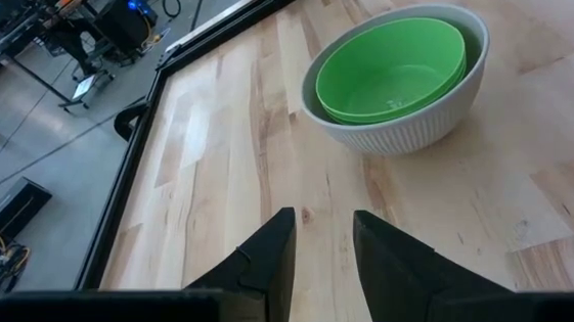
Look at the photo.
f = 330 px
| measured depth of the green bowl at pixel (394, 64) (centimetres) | 31.8 |
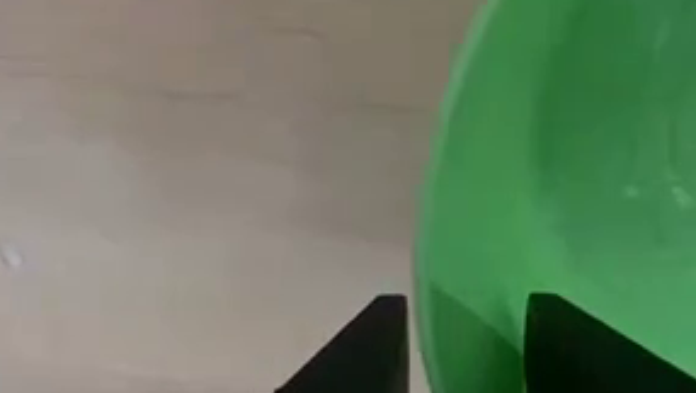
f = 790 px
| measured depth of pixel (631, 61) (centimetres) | 11.4 |
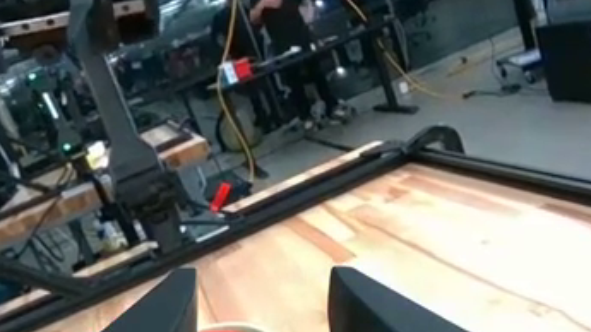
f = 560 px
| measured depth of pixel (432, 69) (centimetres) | 465.2 |
